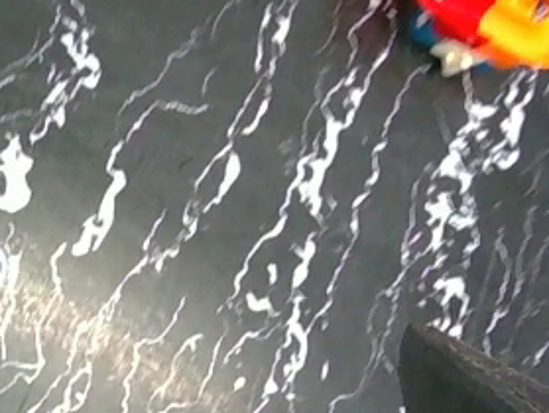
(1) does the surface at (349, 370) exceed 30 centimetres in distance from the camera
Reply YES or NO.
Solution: YES.
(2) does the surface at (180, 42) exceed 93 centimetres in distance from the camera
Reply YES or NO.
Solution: NO.
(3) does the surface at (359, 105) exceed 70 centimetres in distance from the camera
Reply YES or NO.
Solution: NO.
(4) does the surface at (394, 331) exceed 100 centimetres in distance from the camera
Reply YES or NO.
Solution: NO.
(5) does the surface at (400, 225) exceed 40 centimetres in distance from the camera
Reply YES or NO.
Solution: YES.
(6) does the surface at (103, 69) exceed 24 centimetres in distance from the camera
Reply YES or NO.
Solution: YES.
